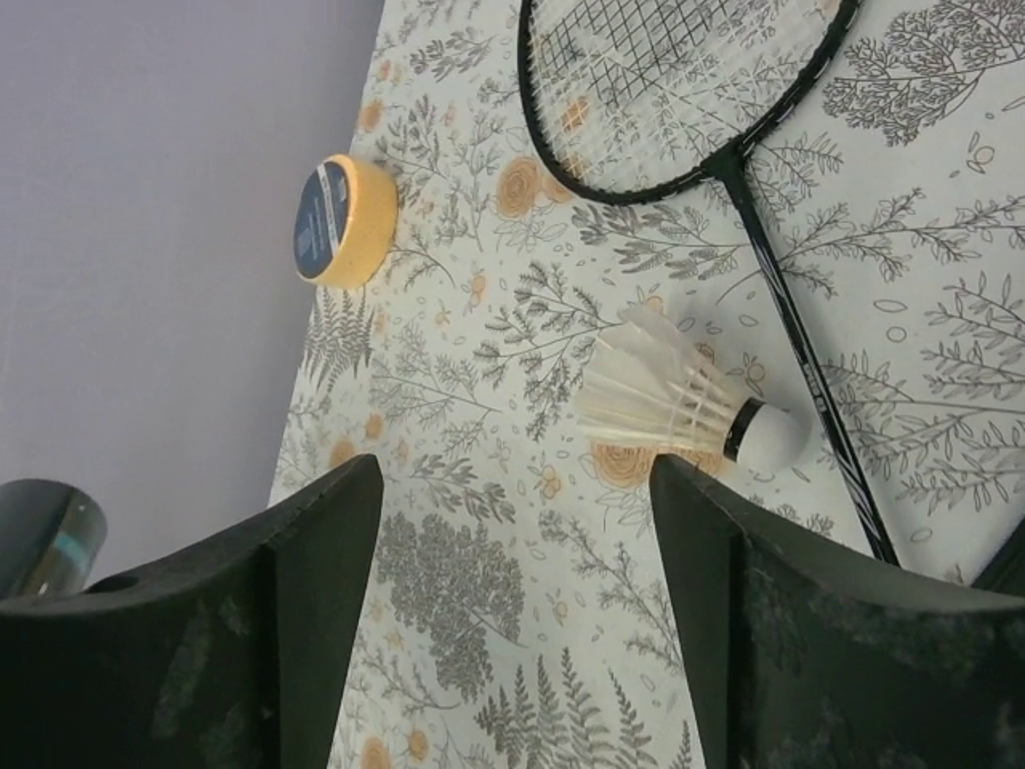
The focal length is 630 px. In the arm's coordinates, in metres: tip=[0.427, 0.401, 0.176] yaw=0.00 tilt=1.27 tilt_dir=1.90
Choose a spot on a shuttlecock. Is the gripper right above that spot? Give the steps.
Shuttlecock: pixel (652, 391)
Spot straight below the gripper: (792, 504)
Error right in the picture ≈ -0.030 m
Error up in the picture ≈ 0.044 m
Picture right, in the arm's axes = (cos(yaw), sin(yaw)) = (cos(0.00), sin(0.00)) = (1.000, 0.000)
Picture up, in the arm's axes = (-sin(yaw), cos(yaw)) = (0.000, 1.000)
Move = error right · picture right + error up · picture up = -0.030 · (1.000, 0.000) + 0.044 · (0.000, 1.000) = (-0.030, 0.044) m
Goal = tip + move = (0.427, 0.401) + (-0.030, 0.044) = (0.397, 0.445) m
Length of the move = √((-0.030)² + 0.044²) = 0.053 m
Lined up (within 0.02 m)? 0.053 ≥ 0.02, so no
